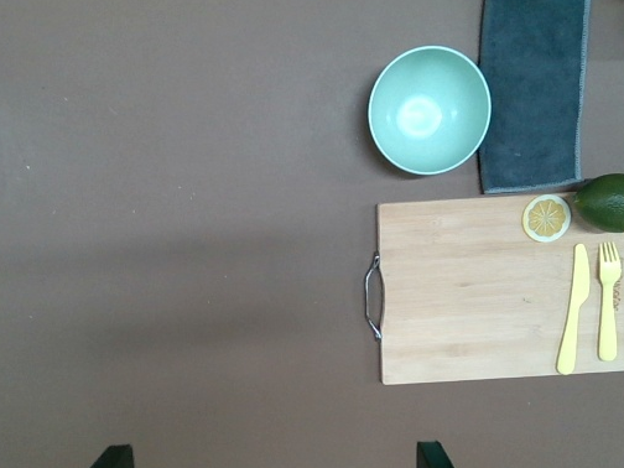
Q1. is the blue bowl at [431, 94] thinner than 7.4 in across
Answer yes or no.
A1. yes

